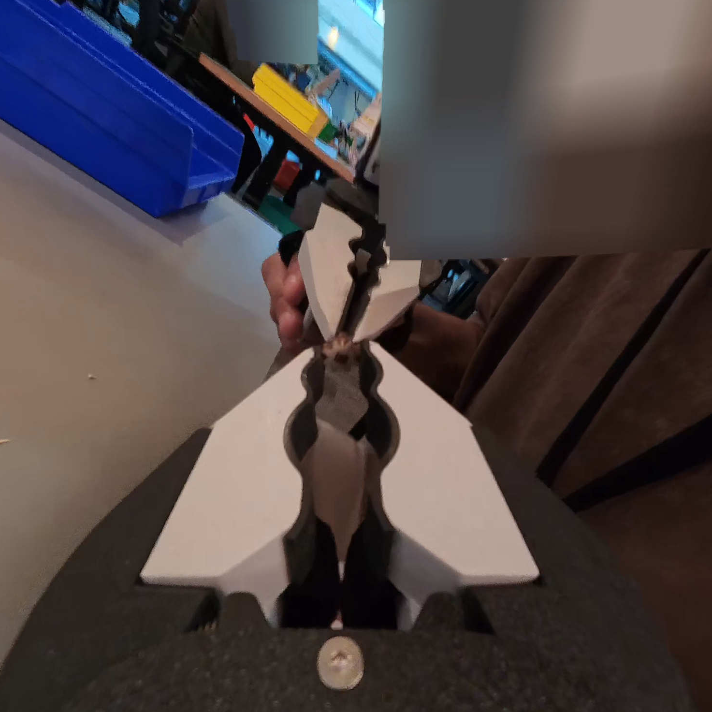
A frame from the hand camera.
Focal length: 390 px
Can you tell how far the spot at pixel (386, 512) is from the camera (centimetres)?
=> 7.1 centimetres.
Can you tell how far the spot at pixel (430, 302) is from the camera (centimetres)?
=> 445.9 centimetres.
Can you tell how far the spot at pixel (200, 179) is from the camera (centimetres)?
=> 46.3 centimetres.
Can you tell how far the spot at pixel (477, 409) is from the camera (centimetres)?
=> 30.2 centimetres.
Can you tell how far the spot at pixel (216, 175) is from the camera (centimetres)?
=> 51.6 centimetres.
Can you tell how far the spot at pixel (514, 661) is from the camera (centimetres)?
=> 4.7 centimetres.
